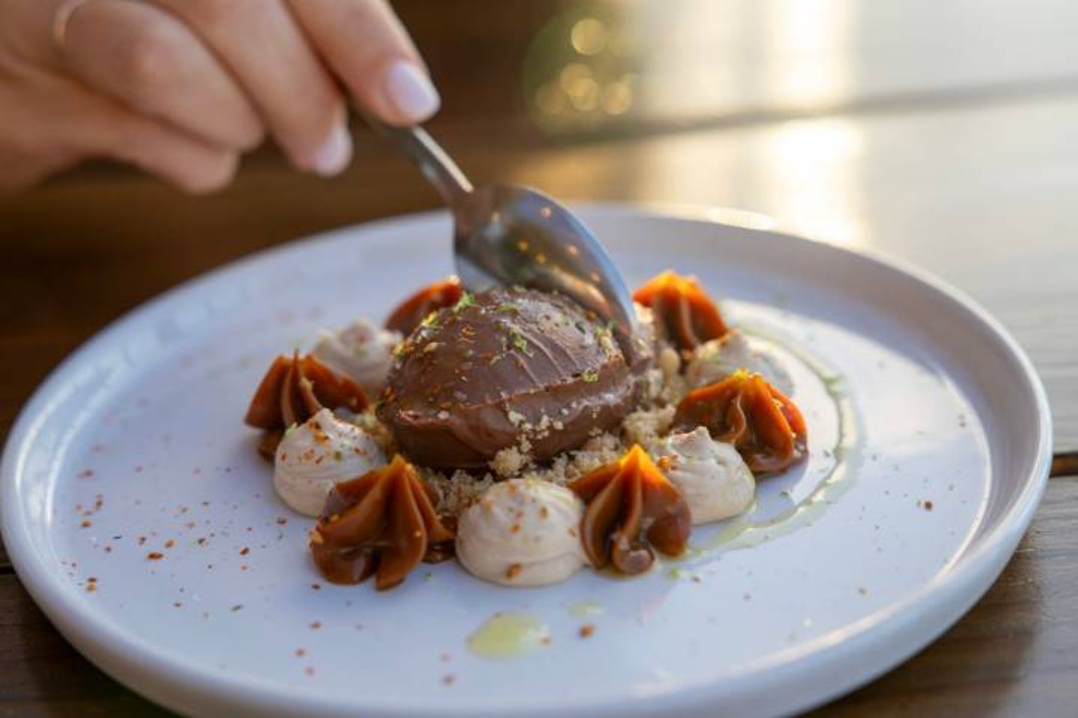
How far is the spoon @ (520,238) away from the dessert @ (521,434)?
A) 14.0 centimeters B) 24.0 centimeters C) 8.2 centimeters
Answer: C
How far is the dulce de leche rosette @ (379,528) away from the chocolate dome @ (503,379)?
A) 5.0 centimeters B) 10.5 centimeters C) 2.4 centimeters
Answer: A
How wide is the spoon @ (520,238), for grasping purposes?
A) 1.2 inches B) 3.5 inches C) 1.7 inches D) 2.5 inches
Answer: A
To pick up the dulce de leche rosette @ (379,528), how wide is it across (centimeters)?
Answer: 2.8 centimeters
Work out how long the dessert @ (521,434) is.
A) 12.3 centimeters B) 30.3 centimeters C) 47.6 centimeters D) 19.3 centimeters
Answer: A
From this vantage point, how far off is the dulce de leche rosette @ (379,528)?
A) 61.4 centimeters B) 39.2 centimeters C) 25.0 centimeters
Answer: B
